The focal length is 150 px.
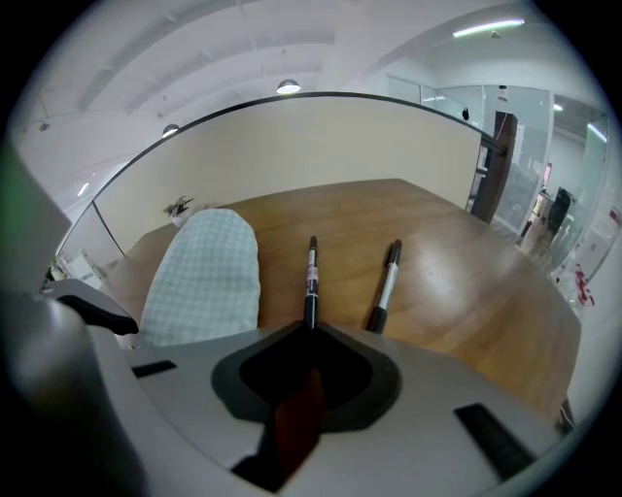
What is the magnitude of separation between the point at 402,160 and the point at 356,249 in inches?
17.73

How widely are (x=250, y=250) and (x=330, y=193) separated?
0.270 metres

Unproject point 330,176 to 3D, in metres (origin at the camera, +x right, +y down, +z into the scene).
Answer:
(0.054, -0.222, 0.414)

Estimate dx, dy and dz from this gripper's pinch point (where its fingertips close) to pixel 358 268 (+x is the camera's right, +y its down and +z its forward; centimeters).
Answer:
(5.6, -3.3, 4.8)

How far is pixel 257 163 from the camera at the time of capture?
36.1cm

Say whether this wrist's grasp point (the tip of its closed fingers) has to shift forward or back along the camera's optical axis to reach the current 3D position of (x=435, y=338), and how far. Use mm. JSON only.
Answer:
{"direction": "back", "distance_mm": 23}

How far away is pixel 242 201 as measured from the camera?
1.345 ft

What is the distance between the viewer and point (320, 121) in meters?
0.319

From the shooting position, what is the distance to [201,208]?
0.402 meters

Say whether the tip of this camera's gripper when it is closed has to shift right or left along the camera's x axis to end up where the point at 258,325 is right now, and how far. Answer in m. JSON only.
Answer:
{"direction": "left", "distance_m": 0.041}

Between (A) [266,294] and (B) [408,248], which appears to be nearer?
(A) [266,294]

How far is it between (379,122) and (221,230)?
0.497 metres

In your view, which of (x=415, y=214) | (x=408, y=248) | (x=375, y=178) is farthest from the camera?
(x=375, y=178)

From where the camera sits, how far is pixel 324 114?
307mm

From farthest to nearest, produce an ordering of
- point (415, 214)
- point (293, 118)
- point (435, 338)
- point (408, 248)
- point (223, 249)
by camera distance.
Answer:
point (293, 118) → point (415, 214) → point (408, 248) → point (223, 249) → point (435, 338)

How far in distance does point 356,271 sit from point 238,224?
0.485ft

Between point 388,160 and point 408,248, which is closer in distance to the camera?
point 408,248

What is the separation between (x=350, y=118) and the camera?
32.0cm

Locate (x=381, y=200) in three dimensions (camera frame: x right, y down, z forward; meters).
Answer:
(0.149, -0.107, 0.293)

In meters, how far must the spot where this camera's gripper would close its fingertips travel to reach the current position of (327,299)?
0.032

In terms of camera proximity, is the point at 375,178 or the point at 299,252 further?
the point at 375,178

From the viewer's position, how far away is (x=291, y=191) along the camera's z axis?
40.9 cm

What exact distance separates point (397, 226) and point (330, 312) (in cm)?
17.2

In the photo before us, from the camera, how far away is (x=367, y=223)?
0.735 feet

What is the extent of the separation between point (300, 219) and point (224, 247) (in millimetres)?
147

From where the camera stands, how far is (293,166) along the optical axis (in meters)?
0.382

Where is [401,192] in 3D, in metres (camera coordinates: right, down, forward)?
(0.226, -0.145, 0.327)
